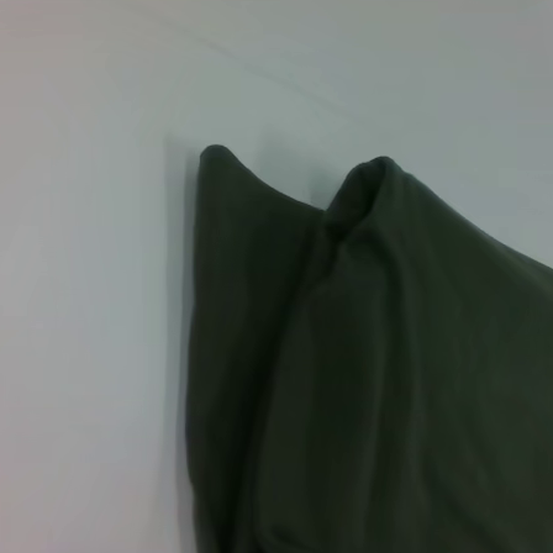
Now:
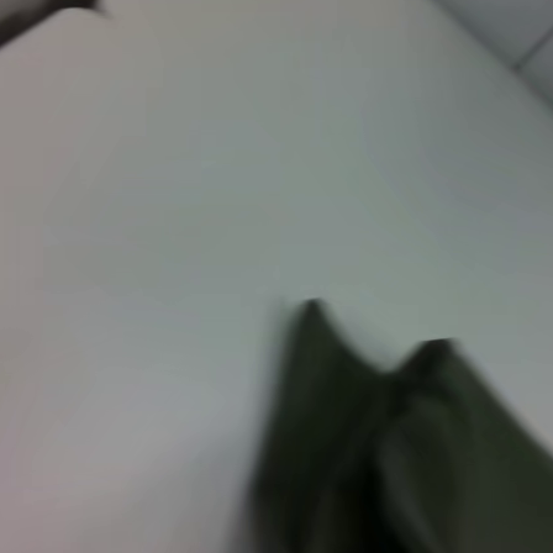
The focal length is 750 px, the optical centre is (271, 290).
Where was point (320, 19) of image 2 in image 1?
out of view
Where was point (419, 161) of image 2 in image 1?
out of view
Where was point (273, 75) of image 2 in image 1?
out of view
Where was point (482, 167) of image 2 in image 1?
out of view
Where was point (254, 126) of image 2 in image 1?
out of view
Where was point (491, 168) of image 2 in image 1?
out of view
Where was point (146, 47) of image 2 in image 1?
out of view
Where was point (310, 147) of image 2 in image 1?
out of view
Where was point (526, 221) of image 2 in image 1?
out of view
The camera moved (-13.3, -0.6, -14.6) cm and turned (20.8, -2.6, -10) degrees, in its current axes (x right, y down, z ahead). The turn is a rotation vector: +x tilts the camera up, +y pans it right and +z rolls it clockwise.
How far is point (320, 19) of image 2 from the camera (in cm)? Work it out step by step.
Match in image 1: out of view, so can't triangulate
Estimated depth ≈ 67.7 cm
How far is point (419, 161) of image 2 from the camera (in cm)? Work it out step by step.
Match in image 1: out of view, so can't triangulate
Estimated depth ≈ 61.1 cm
